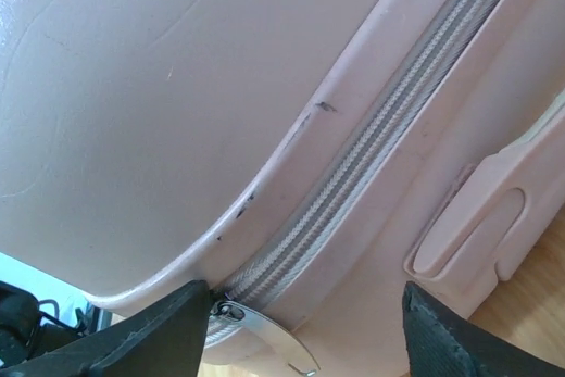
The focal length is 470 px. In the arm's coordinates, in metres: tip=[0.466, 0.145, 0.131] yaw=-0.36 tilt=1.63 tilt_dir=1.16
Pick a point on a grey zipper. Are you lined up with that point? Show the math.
Grey zipper: at (251, 288)
Going straight down, the gripper lands at: (300, 290)
Gap right in the picture ≈ -0.007 m
Gap up in the picture ≈ -0.003 m
Picture right, in the arm's axes = (cos(yaw), sin(yaw)) = (cos(-0.36), sin(-0.36)) = (0.936, -0.352)
Picture up, in the arm's axes = (-sin(yaw), cos(yaw)) = (0.352, 0.936)
Move = gap right * picture right + gap up * picture up = -0.007 * (0.936, -0.352) + (-0.003) * (0.352, 0.936) = (-0.008, 0.000) m
Goal = tip + move = (0.466, 0.145) + (-0.008, 0.000) = (0.458, 0.145) m
Length of the move = sqrt((-0.008)^2 + 0.000^2) = 0.008 m
Lined up (within 0.02 m)? 0.008 < 0.02, so yes
